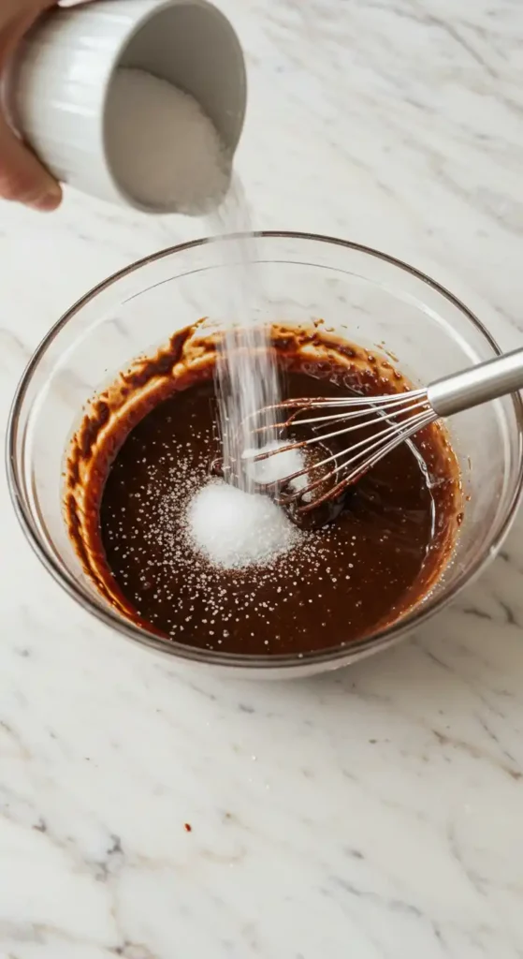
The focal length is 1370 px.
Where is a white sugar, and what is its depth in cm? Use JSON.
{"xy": [163, 144], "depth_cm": 50.5}
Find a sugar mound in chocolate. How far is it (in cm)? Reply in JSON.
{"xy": [239, 526], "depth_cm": 59.6}
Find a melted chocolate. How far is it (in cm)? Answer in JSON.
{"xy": [297, 582], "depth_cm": 58.8}
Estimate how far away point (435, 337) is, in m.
0.632
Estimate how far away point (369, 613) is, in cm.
58.1
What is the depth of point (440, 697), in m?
0.571
